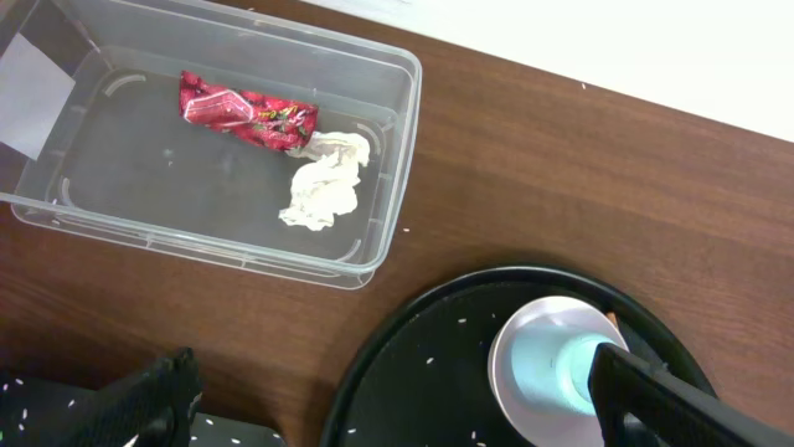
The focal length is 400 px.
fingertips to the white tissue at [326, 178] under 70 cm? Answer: Yes.
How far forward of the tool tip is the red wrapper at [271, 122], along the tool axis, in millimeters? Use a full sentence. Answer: To be level with the red wrapper at [271, 122], the gripper must still advance 314 mm.
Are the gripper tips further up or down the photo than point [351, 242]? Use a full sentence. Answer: In the photo, the gripper tips appear further down.
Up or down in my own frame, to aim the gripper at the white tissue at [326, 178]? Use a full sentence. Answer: To aim directly at the white tissue at [326, 178], the end effector must shift, in its own frame, down.
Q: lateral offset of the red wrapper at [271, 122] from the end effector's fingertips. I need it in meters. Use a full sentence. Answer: Relative to the jaws, the side-to-side position of the red wrapper at [271, 122] is 0.121 m to the left.
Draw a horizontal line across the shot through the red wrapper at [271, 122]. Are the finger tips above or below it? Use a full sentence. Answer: In the shot, the finger tips are below the red wrapper at [271, 122].
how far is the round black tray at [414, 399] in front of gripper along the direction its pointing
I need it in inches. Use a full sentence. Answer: Looking down the gripper's axis, the fingertips are behind the round black tray at [414, 399] by 6.9 in.
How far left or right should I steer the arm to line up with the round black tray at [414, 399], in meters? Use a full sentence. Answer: In the left-right direction, the round black tray at [414, 399] is displaced from the claw by 0.014 m to the right.
